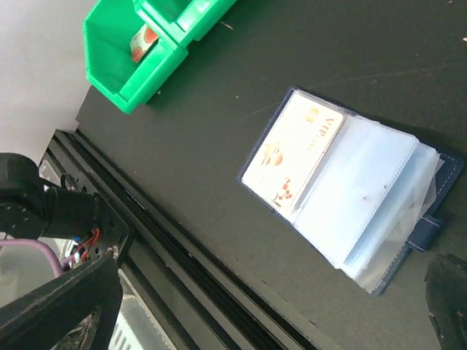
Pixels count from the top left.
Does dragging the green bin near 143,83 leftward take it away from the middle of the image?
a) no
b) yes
b
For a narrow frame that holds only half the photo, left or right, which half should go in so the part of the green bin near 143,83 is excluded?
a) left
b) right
b
